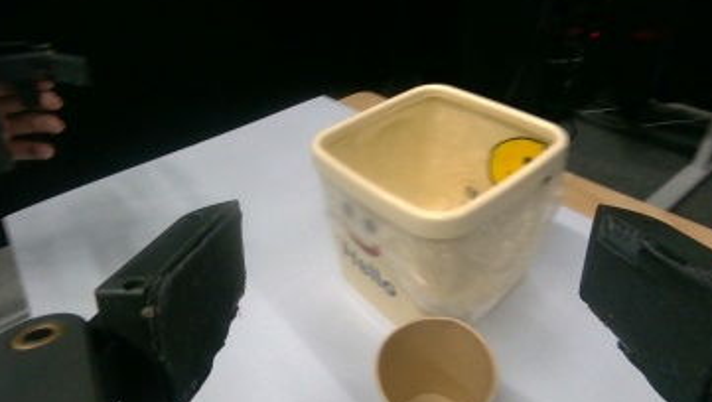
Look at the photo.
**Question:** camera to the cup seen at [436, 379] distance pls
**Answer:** 12.1 inches.

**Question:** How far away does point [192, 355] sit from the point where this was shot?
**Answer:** 2.9 inches.

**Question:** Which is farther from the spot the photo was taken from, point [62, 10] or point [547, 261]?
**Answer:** Point [62, 10].

